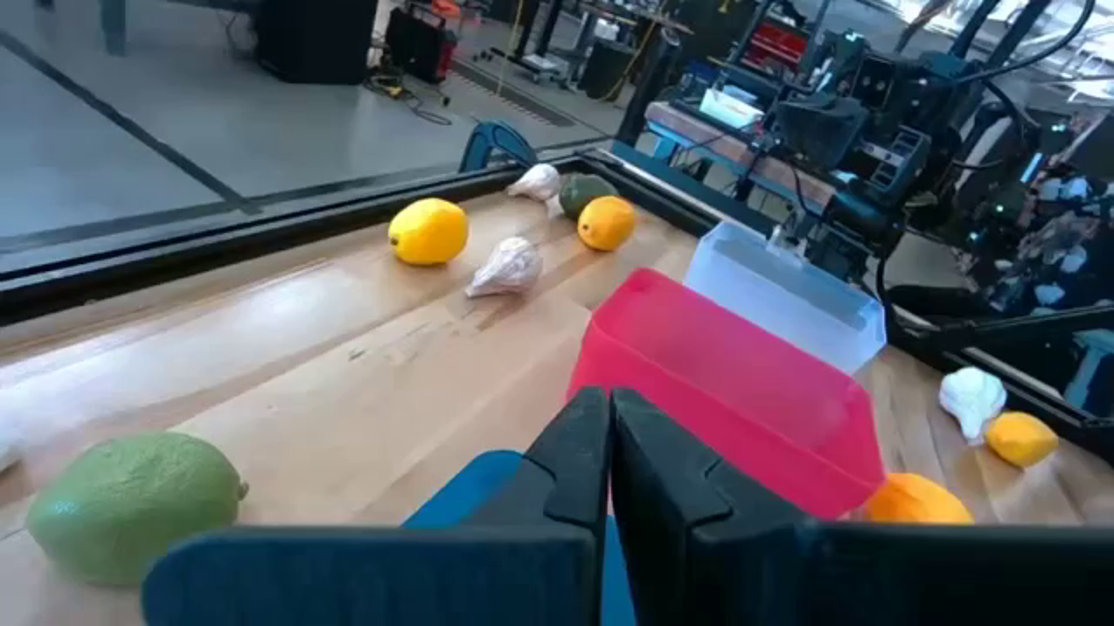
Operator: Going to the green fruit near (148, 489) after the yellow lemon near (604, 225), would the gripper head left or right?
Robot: left
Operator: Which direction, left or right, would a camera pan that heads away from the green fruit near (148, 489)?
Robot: right
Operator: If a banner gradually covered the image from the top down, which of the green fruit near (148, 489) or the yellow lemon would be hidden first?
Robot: the yellow lemon
